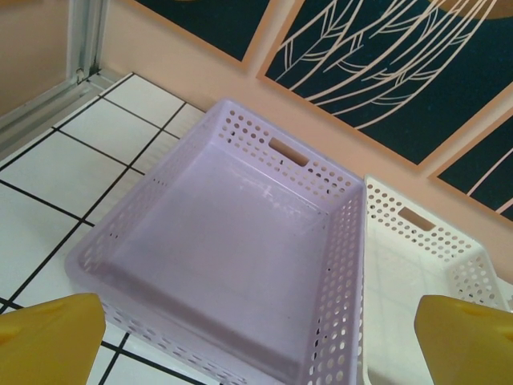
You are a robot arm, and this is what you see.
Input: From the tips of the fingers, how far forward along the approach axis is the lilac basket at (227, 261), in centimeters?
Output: 23.9 centimeters
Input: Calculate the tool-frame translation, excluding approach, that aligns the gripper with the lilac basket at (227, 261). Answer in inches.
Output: 1.4 inches left; 6.7 inches down
